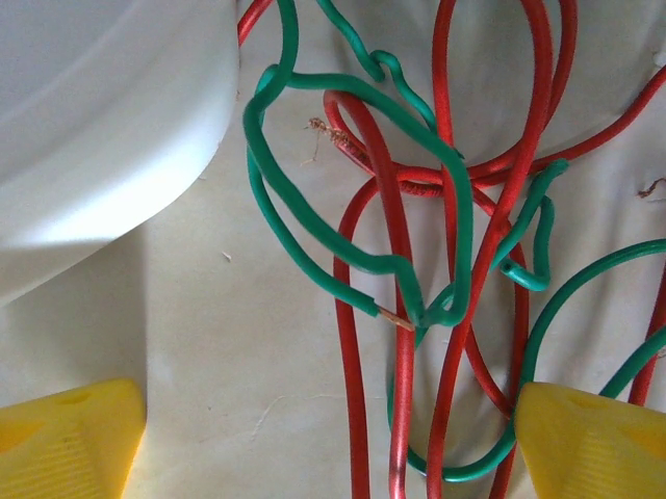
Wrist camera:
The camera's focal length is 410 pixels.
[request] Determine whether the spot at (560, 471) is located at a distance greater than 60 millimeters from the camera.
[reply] Yes.
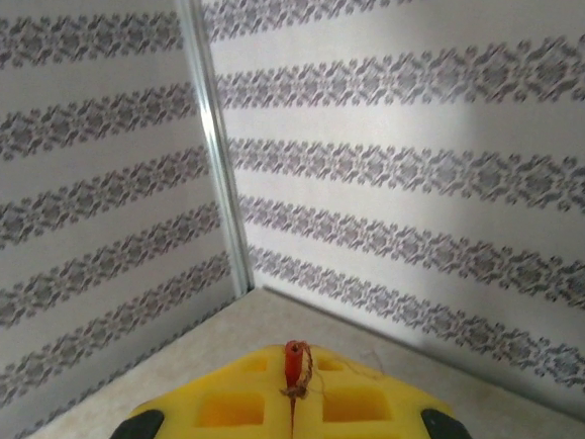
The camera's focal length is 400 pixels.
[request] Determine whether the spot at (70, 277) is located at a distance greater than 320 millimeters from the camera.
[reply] Yes.
